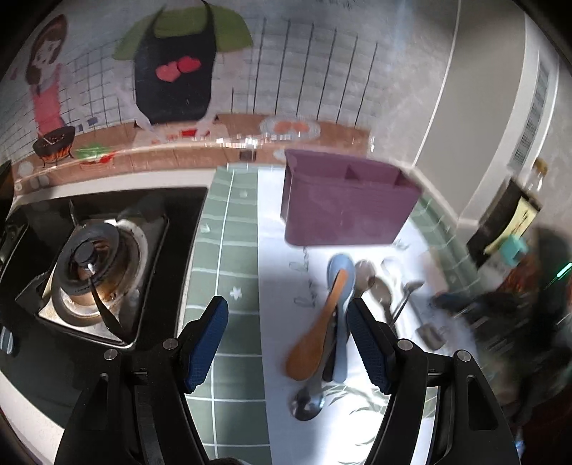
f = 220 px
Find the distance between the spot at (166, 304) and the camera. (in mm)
210
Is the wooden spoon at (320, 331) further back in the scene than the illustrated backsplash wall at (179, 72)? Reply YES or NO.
NO
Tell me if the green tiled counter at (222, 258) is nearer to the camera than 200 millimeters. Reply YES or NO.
NO
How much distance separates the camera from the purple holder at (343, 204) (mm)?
252
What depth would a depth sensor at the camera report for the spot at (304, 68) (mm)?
296
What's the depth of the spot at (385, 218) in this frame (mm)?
281
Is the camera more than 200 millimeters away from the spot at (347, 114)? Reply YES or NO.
YES
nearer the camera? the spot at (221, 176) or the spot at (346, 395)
spot at (346, 395)
